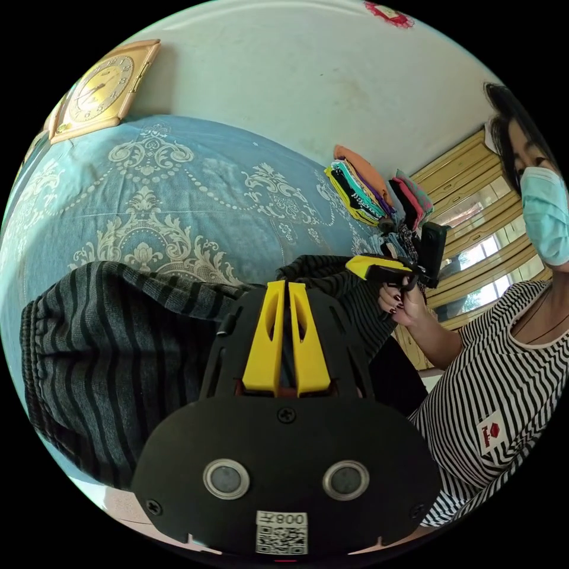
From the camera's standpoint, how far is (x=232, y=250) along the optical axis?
0.379 m

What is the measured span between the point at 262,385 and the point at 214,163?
2.160 feet

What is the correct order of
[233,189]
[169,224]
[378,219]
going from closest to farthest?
[169,224]
[233,189]
[378,219]

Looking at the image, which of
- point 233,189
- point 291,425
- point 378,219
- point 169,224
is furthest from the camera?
point 378,219

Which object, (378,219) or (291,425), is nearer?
(291,425)

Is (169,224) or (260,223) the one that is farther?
(260,223)

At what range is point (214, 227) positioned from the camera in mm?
371

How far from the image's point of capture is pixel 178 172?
355mm

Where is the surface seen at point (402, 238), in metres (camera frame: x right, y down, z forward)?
(0.676, -0.297, 0.828)

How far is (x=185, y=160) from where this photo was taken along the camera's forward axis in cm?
38.1

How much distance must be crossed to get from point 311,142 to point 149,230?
1.156 metres

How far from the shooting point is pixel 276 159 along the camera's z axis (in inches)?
27.30

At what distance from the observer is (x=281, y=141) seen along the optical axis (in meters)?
0.806

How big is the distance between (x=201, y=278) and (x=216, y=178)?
356mm

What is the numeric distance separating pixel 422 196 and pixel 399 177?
0.295 metres

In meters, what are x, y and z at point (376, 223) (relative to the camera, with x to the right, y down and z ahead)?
(0.725, -0.532, 1.196)

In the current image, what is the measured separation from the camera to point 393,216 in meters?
1.137

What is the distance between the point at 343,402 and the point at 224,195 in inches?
21.03

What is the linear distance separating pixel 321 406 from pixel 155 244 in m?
0.387

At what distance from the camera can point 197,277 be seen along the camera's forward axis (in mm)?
306

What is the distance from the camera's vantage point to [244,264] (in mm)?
385

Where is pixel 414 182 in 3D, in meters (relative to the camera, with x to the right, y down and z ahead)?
(1.137, -0.956, 1.060)

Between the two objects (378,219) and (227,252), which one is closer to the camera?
(227,252)
